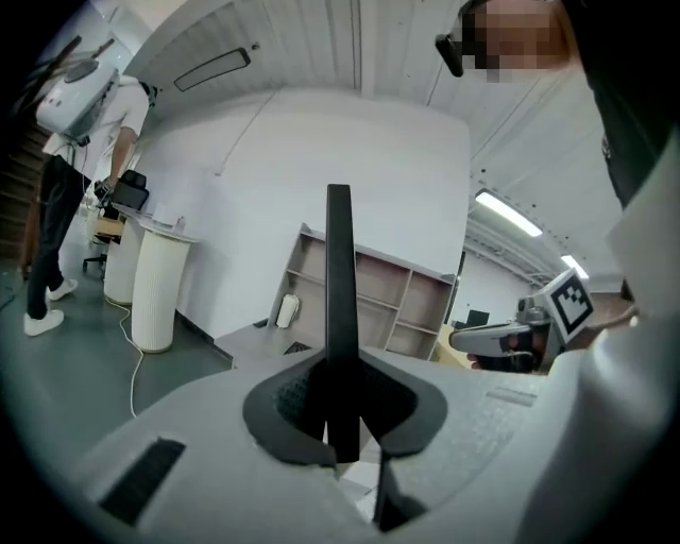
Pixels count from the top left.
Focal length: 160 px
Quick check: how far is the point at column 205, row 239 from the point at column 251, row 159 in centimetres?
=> About 72.5 cm
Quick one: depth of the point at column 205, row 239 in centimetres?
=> About 101.1 cm
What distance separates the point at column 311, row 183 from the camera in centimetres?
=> About 98.1 cm
